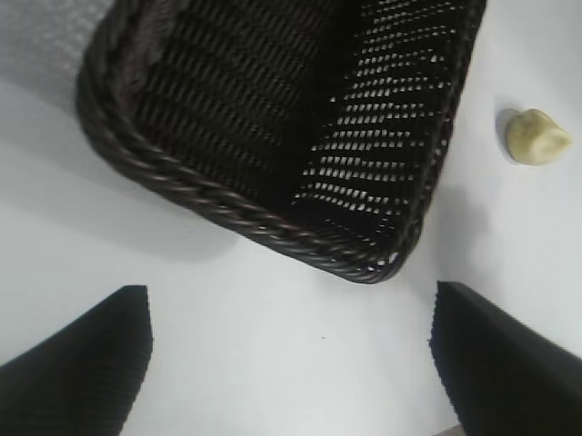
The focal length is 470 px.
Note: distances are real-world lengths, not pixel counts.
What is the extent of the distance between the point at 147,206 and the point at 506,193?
0.383 metres

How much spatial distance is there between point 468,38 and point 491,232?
246mm

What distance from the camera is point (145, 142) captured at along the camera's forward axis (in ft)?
0.646

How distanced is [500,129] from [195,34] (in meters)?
0.347

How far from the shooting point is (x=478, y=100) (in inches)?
19.33

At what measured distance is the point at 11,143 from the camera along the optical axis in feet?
0.856

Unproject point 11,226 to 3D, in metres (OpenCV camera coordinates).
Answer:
(-0.155, 0.011, 0.257)

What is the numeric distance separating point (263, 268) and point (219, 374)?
7.7 centimetres

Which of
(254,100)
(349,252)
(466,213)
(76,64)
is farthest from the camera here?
(466,213)

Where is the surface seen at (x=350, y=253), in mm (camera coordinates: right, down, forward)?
(29, 25, 248)

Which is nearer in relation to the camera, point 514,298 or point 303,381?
point 303,381

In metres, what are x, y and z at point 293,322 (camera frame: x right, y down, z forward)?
(-0.002, 0.086, 0.351)

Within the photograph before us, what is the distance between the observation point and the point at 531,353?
0.085m

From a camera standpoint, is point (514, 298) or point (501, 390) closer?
point (501, 390)

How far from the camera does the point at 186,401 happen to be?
0.301 metres

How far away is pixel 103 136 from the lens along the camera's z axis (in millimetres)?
188

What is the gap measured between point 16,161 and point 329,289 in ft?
0.756

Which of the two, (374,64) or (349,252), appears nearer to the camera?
(349,252)

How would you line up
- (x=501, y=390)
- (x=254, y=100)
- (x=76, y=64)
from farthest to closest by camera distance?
(x=254, y=100) > (x=76, y=64) > (x=501, y=390)

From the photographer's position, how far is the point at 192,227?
1.030 ft

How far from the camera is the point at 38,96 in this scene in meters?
0.271

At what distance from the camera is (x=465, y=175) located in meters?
0.471

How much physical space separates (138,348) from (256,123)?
0.794ft
